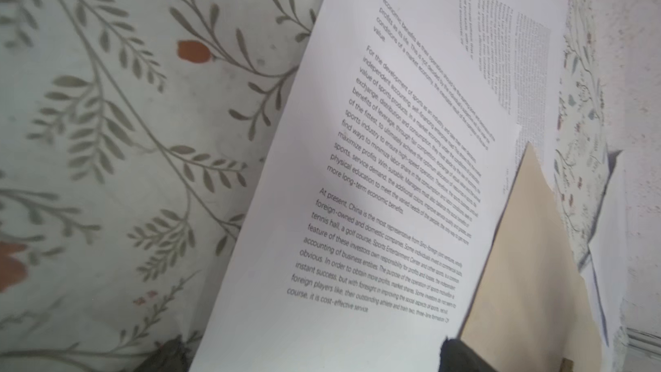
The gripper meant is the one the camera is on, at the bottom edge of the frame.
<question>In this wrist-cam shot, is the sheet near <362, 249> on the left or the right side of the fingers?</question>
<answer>right</answer>
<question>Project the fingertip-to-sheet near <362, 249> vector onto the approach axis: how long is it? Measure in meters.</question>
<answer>0.054 m</answer>
